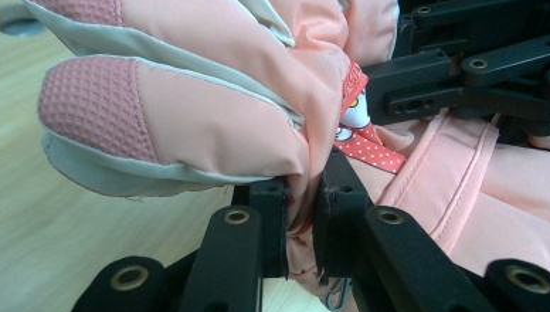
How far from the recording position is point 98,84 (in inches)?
2.67

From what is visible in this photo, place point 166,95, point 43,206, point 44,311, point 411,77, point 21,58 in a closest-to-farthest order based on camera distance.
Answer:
point 166,95
point 411,77
point 44,311
point 43,206
point 21,58

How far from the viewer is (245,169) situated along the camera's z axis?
83mm

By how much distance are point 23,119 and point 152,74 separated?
271 millimetres

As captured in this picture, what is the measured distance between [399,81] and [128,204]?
0.773ft

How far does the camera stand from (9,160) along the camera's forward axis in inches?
9.54

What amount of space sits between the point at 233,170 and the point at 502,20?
0.120 m

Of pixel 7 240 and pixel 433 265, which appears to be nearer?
pixel 433 265

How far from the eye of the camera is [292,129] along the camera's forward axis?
0.087 m

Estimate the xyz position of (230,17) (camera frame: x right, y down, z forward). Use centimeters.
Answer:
(-1.1, -3.3, 7.4)

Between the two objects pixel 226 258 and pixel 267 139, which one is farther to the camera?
pixel 267 139

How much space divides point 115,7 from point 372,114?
80mm

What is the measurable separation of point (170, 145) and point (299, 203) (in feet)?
0.139

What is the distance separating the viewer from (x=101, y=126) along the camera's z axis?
0.223ft

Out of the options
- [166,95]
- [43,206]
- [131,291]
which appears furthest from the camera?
[43,206]

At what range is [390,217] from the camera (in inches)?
2.78

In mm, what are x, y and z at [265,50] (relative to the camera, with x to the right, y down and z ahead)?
(-2, -27, 79)

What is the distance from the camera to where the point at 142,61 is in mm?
71

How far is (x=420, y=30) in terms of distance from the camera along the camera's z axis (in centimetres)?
13.1

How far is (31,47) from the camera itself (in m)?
0.301

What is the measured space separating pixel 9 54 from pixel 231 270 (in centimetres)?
36.3

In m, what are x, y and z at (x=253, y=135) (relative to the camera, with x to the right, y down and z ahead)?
(-0.006, -0.005, 0.079)

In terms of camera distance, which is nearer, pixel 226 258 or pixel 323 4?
pixel 226 258
